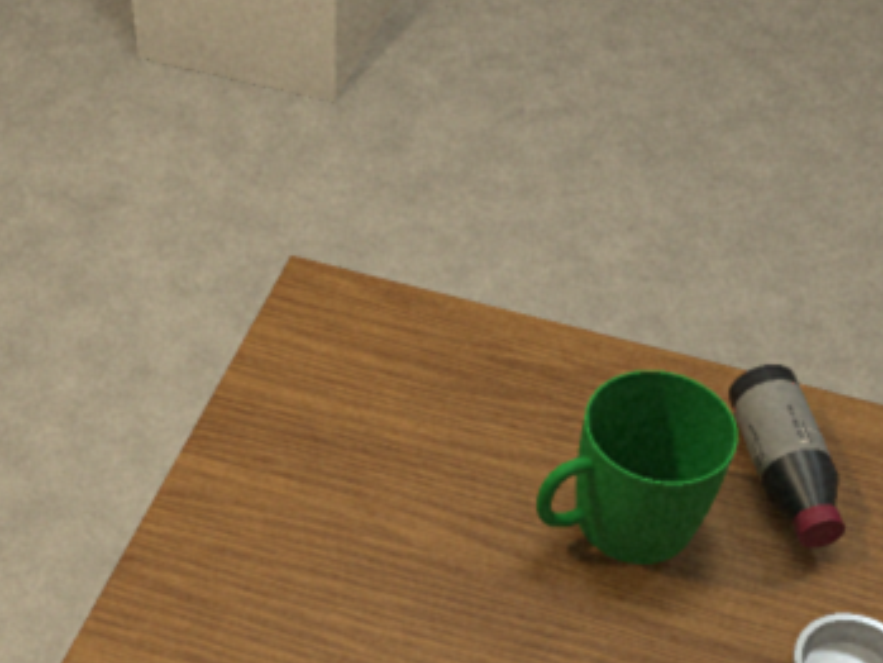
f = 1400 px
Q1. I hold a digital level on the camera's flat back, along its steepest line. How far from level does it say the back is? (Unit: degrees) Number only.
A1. 45

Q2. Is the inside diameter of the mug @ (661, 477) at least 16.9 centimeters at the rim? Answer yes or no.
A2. No

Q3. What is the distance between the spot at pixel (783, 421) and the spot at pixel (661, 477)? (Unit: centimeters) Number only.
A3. 8.8

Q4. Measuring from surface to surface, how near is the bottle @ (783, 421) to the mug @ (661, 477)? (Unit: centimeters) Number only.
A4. 4.1

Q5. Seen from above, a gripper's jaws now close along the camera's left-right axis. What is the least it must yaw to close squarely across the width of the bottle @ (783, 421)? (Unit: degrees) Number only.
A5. 13

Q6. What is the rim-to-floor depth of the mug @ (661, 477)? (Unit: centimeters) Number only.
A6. 9.1

